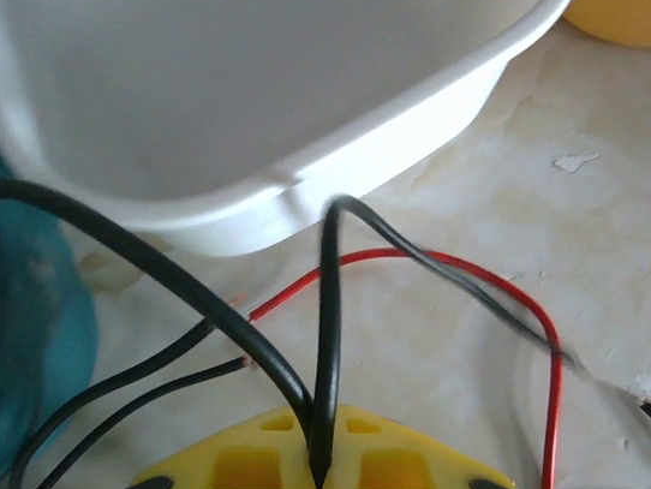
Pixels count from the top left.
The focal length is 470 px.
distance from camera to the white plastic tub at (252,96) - 185 mm.
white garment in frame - No.
